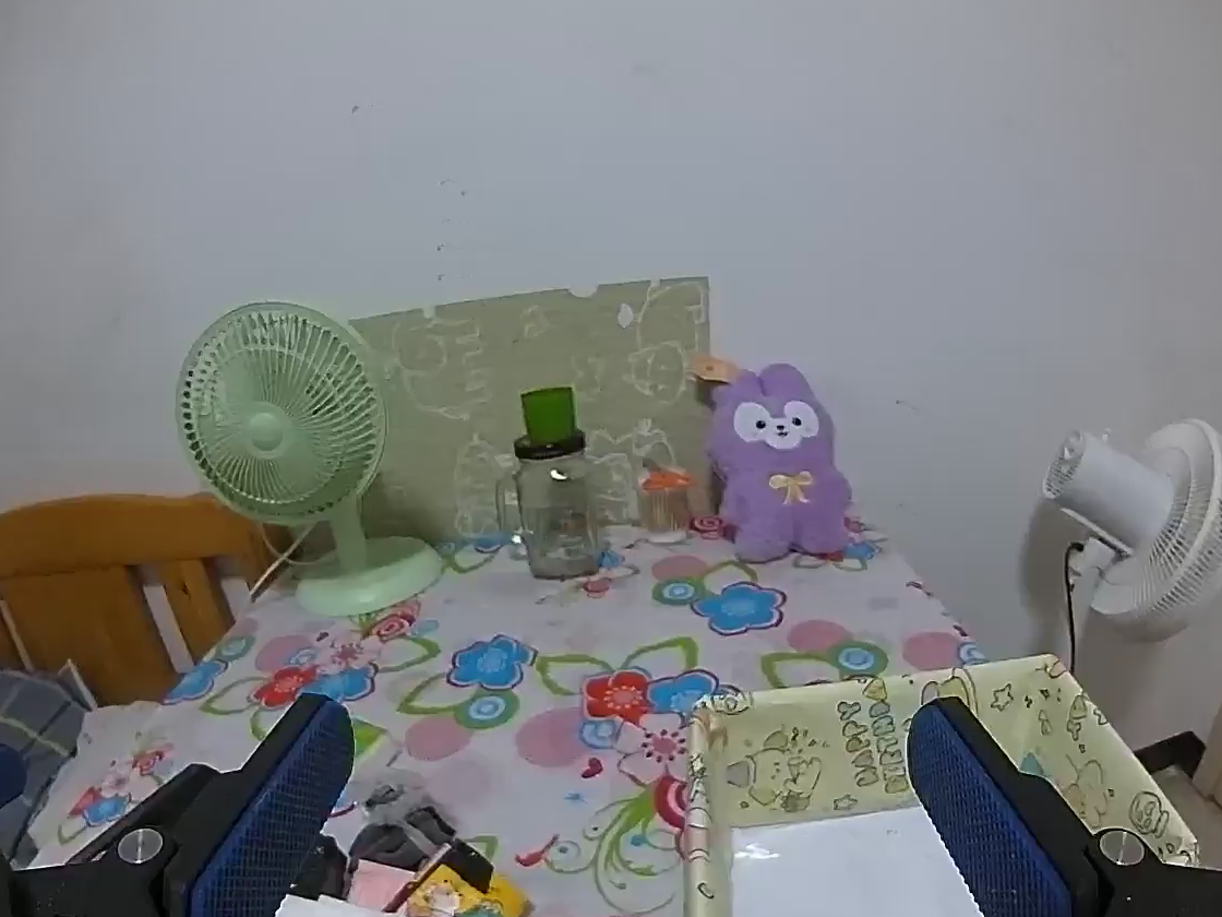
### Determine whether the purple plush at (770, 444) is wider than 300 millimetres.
Nope

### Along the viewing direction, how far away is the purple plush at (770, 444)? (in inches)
I'd say 26.6 inches.

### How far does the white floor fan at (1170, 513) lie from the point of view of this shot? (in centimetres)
Roughly 59.9 centimetres from the viewpoint.

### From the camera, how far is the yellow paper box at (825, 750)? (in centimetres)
Somewhere near 30.9 centimetres.

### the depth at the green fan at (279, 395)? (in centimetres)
The camera is 52.8 centimetres from the green fan at (279, 395).

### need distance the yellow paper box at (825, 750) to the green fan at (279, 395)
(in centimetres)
I get 50.9 centimetres.

